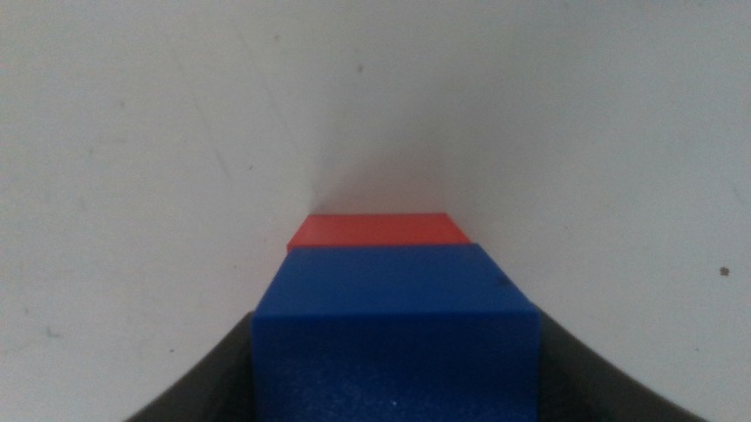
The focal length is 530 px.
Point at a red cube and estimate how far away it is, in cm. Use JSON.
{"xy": [374, 230], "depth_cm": 16.8}
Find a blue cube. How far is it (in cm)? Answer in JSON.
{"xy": [393, 340], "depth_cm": 9.8}
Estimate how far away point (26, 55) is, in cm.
17.8
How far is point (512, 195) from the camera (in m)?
0.19
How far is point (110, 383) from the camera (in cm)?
19.6
